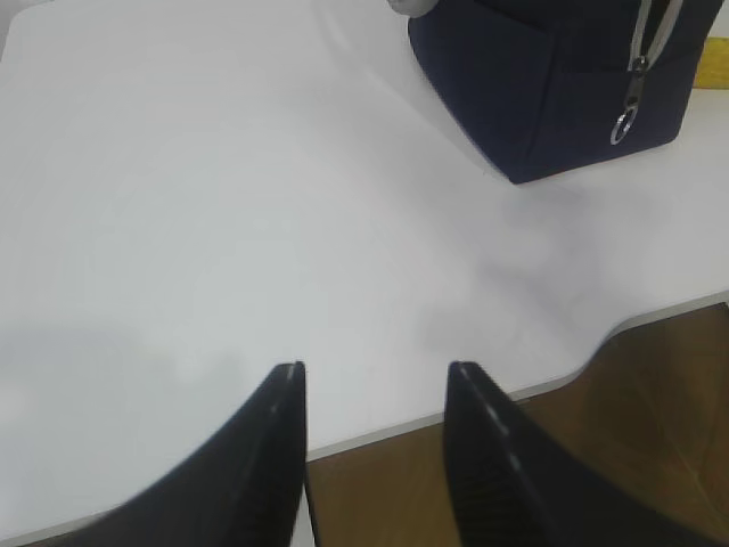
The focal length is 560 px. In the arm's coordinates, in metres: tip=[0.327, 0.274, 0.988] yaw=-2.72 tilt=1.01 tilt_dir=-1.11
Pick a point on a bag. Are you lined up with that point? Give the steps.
Bag: pixel (558, 80)
Where the gripper would land, going straight down: below the image
Offset right in the image ~ 0.114 m
Offset up in the image ~ 0.264 m
Image right, in the arm's axes = (cos(yaw), sin(yaw)) = (cos(-2.72), sin(-2.72)) = (-0.912, -0.409)
Image up, in the arm's axes = (-sin(yaw), cos(yaw)) = (0.409, -0.912)
Move = offset right * image right + offset up * image up = 0.114 * (-0.912, -0.409) + 0.264 * (0.409, -0.912) = (0.004, -0.287) m
Target = tip + move = (0.327, 0.274) + (0.004, -0.287) = (0.331, -0.013) m
Length of the move = sqrt(0.004**2 + (-0.287)**2) = 0.287 m
Lined up (within 0.02 m)? 0.287 >= 0.02, so no
